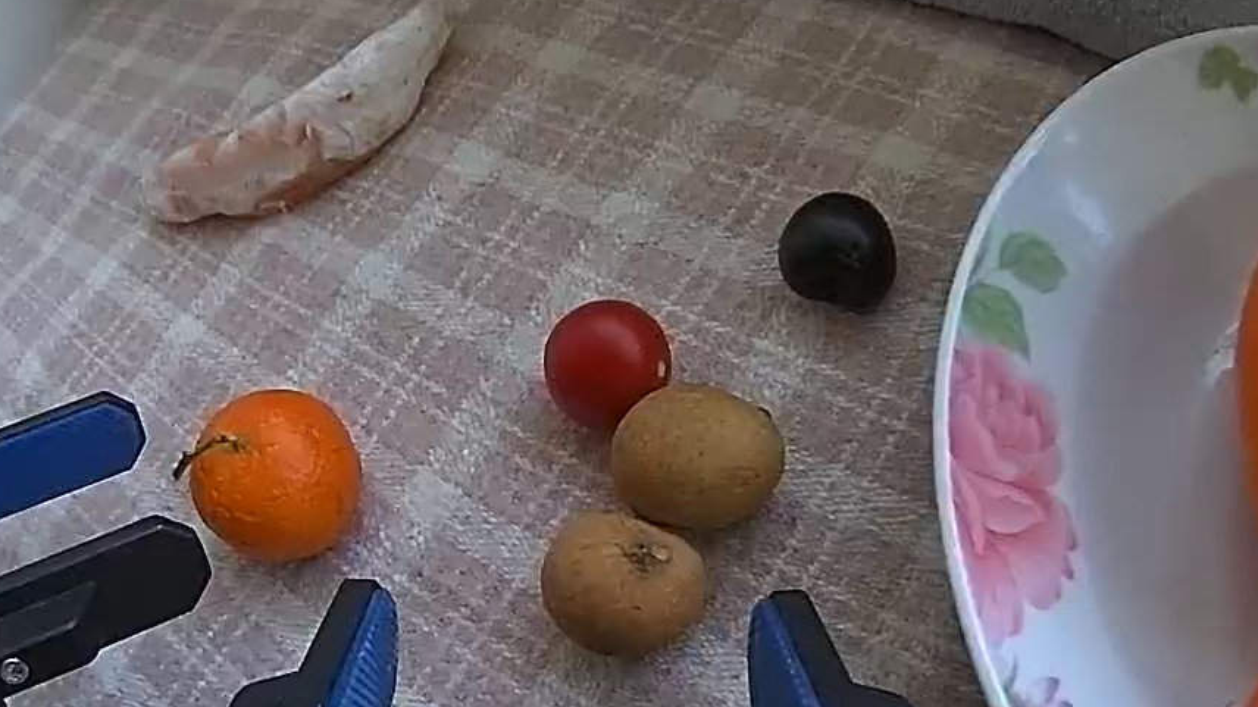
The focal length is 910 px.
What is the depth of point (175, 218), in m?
0.25
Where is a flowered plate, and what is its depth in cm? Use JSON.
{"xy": [1123, 601], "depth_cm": 12.1}
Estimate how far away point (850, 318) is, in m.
0.18
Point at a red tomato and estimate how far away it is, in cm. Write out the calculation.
Position in the image: (609, 349)
Edges: (555, 401), (652, 318)
Size in the image = √((652 − 555)² + (401 − 318)²) = 128 px
True size ≈ 2.4 cm
Distance from the camera = focal length × true size / size in the image = 910 × 2.4 / 128 = 17.1 cm
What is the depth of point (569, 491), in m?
0.18
